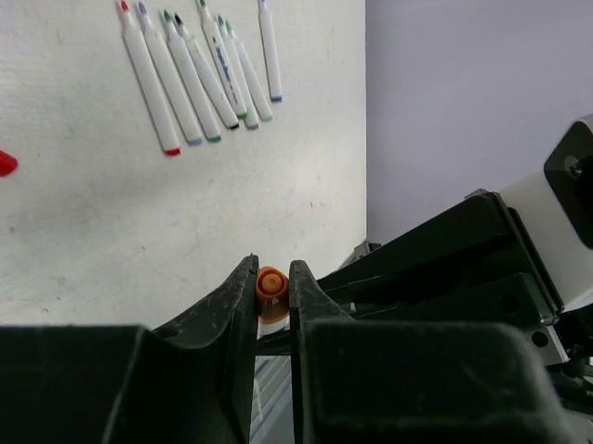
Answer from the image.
[INFO] the spot at (46, 286) camera distance: 8.8 in
[INFO] the spot at (382, 51) camera distance: 29.1 in
[INFO] the spot at (269, 290) camera distance: 4.9 in
[INFO] the spot at (187, 97) camera distance: 12.0 in
[INFO] the spot at (161, 93) camera distance: 10.9 in
[INFO] the spot at (26, 167) camera distance: 8.2 in
[INFO] the spot at (256, 96) distance from lens: 15.2 in
